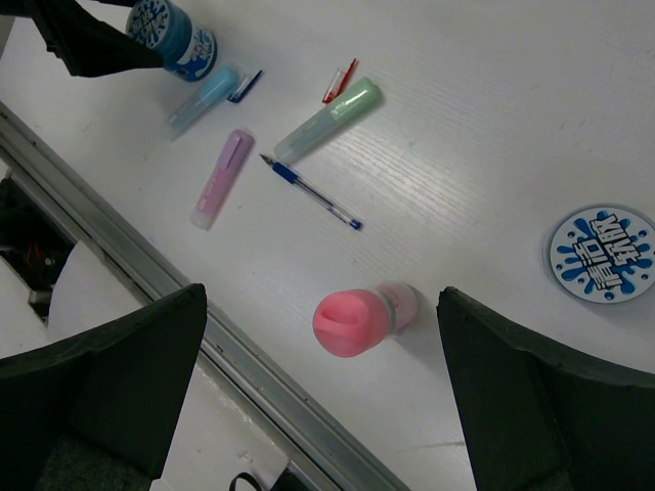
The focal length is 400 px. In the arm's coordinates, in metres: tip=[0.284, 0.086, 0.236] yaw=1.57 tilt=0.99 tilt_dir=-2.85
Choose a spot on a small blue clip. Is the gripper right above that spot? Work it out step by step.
Small blue clip: at (249, 82)
Spot straight below the gripper: (434, 279)
Gap right in the image ~ -0.196 m
Gap up in the image ~ 0.212 m
Image right, in the arm's axes = (cos(yaw), sin(yaw)) = (cos(1.57), sin(1.57)) = (0.001, 1.000)
Image up, in the arm's axes = (-sin(yaw), cos(yaw)) = (-1.000, 0.001)
Move = gap right * image right + gap up * image up = -0.196 * (0.001, 1.000) + 0.212 * (-1.000, 0.001) = (-0.212, -0.196) m
Target = tip + move = (0.284, 0.086) + (-0.212, -0.196) = (0.072, -0.110) m
Length of the move = sqrt((-0.212)**2 + (-0.196)**2) = 0.289 m
Lined up (within 0.02 m)? 0.289 >= 0.02, so no
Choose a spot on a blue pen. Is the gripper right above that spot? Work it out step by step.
Blue pen: at (280, 169)
Spot straight below the gripper: (434, 279)
Gap right in the image ~ -0.152 m
Gap up in the image ~ 0.110 m
Image right, in the arm's axes = (cos(yaw), sin(yaw)) = (cos(1.57), sin(1.57)) = (0.001, 1.000)
Image up, in the arm's axes = (-sin(yaw), cos(yaw)) = (-1.000, 0.001)
Move = gap right * image right + gap up * image up = -0.152 * (0.001, 1.000) + 0.110 * (-1.000, 0.001) = (-0.110, -0.152) m
Target = tip + move = (0.284, 0.086) + (-0.110, -0.152) = (0.174, -0.066) m
Length of the move = sqrt((-0.110)**2 + (-0.152)**2) = 0.188 m
Lined up (within 0.02 m)? 0.188 >= 0.02, so no
